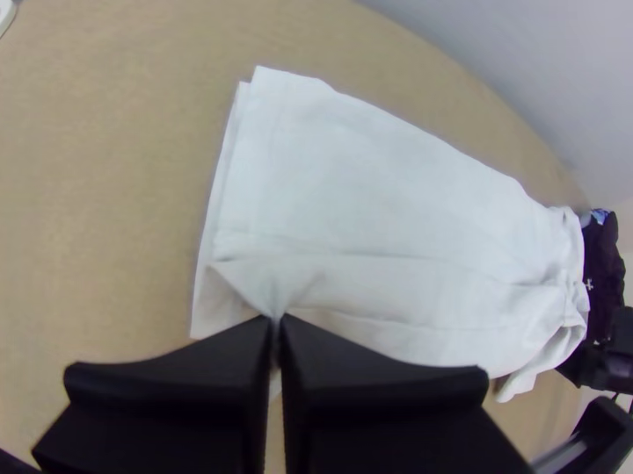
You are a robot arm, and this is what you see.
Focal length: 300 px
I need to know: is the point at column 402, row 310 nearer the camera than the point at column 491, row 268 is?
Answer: Yes
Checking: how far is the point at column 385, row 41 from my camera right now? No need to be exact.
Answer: 30 cm
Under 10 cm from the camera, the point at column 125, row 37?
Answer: No
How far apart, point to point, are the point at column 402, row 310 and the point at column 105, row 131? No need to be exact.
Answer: 26 cm
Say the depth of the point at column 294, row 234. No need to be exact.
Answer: 20 cm
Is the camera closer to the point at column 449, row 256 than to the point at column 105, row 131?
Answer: No
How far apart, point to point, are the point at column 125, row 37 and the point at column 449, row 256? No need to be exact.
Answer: 34 cm
